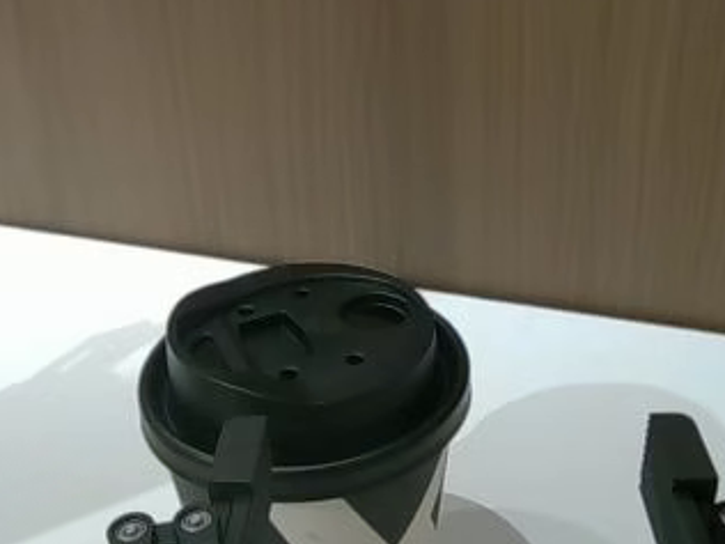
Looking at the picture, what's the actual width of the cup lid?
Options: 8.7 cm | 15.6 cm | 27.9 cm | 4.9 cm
8.7 cm

